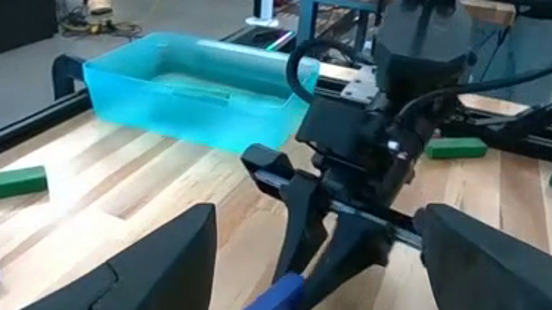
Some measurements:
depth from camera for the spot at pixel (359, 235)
Around 31 cm.

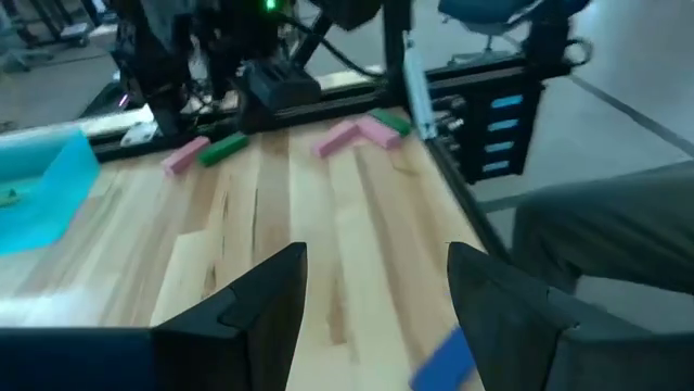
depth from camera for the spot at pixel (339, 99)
Around 57 cm.

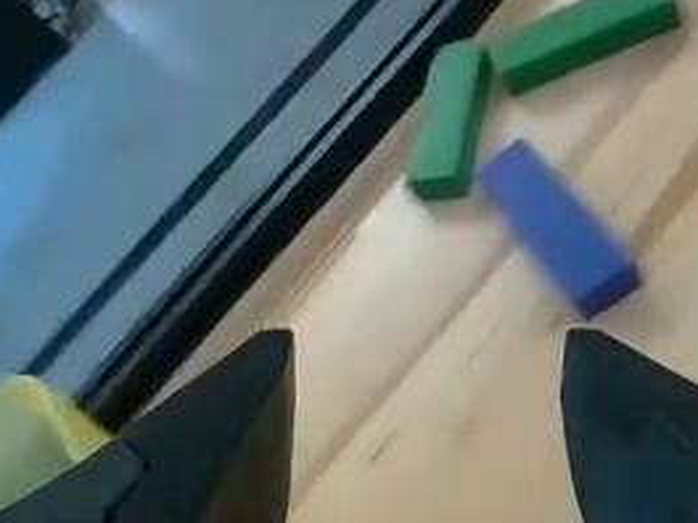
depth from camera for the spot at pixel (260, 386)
Around 9 cm.

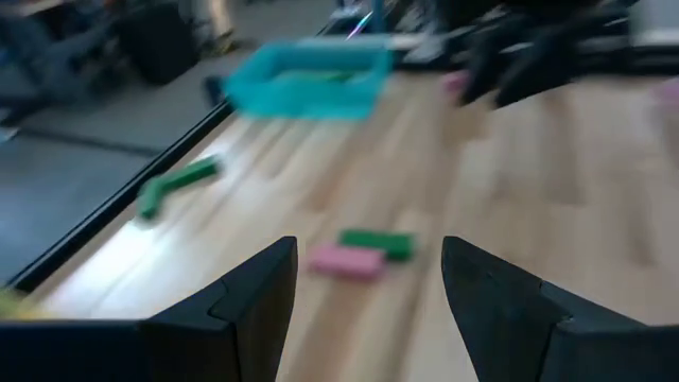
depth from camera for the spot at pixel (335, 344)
Around 28 cm.

